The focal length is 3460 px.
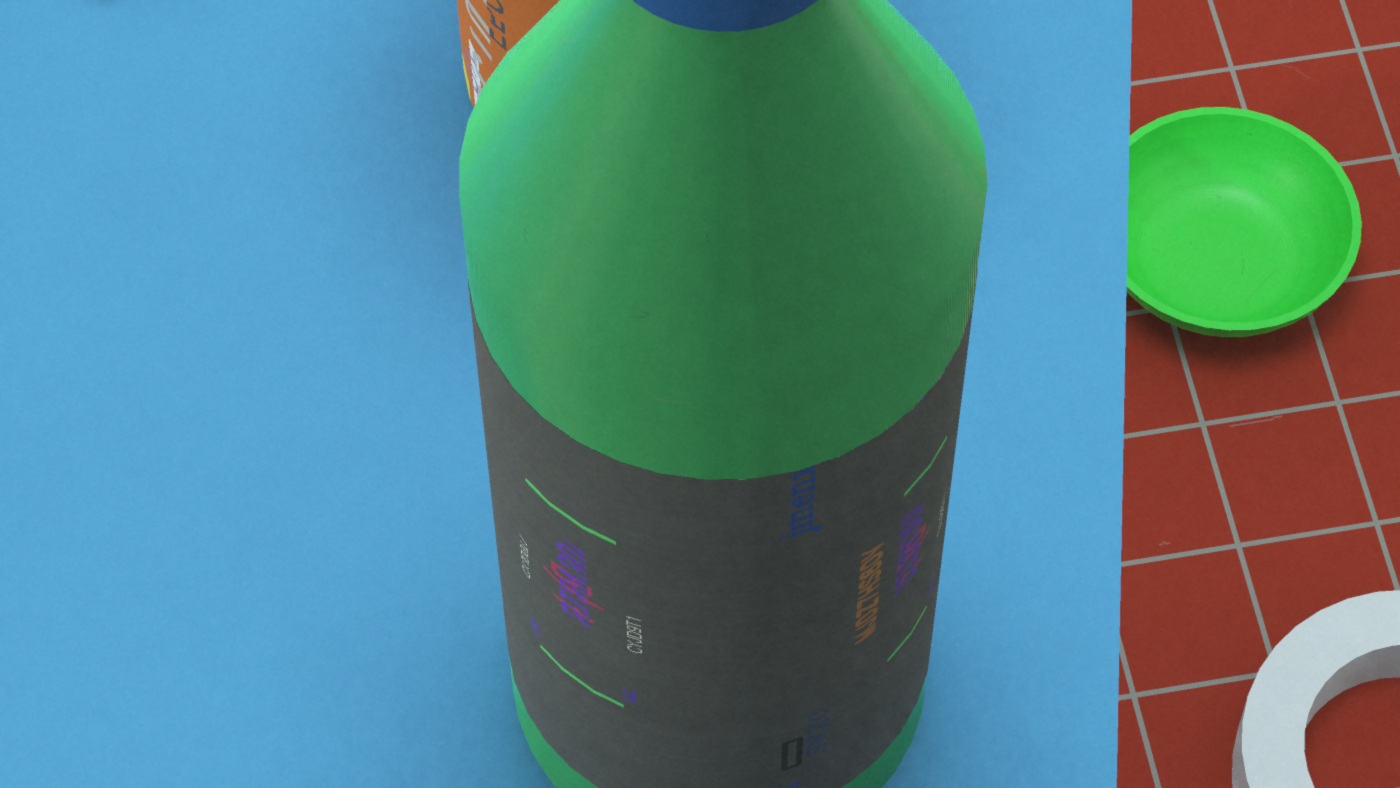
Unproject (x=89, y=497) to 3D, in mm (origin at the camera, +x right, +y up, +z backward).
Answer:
(-104, -18, -590)

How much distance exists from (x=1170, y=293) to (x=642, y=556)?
753 millimetres

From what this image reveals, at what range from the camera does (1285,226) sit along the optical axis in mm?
1214

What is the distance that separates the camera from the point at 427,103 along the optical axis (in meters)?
0.631

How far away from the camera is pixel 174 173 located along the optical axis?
624 mm

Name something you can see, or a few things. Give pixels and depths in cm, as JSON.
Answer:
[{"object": "bowl", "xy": [1235, 222], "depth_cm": 121.7}]

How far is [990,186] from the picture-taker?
622 millimetres

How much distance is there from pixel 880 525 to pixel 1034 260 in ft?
0.487

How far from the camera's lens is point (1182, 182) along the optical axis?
4.006ft

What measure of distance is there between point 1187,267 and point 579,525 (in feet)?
2.497

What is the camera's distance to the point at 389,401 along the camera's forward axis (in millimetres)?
599

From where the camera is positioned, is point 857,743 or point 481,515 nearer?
point 857,743

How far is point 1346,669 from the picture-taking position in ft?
3.645

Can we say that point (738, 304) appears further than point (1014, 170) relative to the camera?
No

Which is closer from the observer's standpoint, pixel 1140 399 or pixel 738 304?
pixel 738 304

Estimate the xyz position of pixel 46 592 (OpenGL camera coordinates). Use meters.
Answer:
(-0.109, -0.033, -0.580)

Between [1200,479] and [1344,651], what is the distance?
3.49 inches

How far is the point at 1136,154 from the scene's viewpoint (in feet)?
3.967
